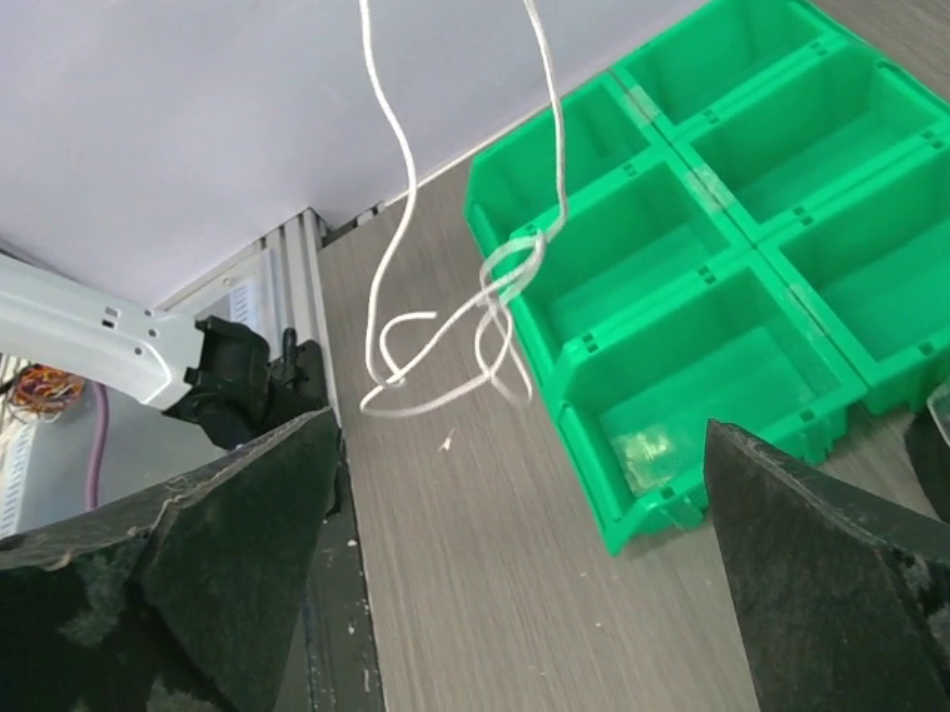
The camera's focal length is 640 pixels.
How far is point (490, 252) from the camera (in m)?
0.578
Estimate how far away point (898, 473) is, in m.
0.392
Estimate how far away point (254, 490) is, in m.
0.106
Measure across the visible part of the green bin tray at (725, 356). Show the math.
Physical size ≈ 18.2 cm
Opposite edges: (573, 460), (822, 333)
Apparent size = sqrt((822 - 573)^2 + (460 - 333)^2) = 280 px
